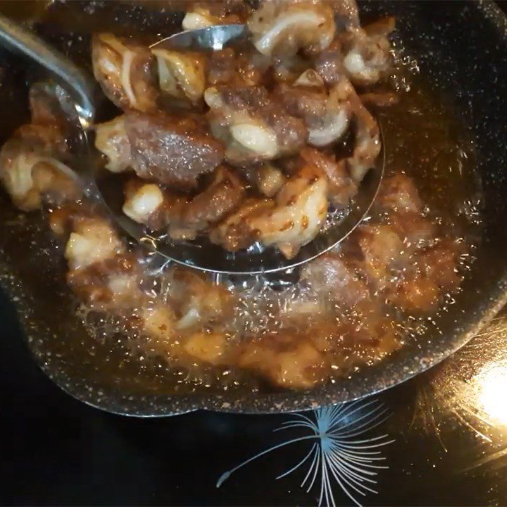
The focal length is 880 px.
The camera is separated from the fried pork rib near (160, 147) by 0.34 m.
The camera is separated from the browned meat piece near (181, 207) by 0.35 m.
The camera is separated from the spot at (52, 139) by 0.38 m.
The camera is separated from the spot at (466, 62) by 0.40 m.
